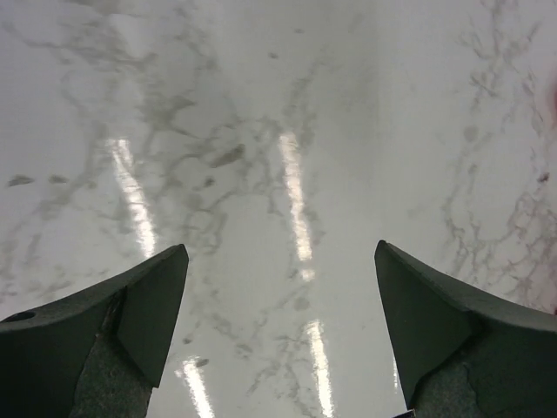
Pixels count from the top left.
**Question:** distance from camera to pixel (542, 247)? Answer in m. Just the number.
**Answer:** 0.331

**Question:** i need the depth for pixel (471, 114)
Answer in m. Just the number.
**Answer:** 0.266

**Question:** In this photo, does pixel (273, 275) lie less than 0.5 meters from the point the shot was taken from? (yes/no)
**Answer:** Yes

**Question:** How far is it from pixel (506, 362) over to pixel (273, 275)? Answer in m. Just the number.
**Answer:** 0.210

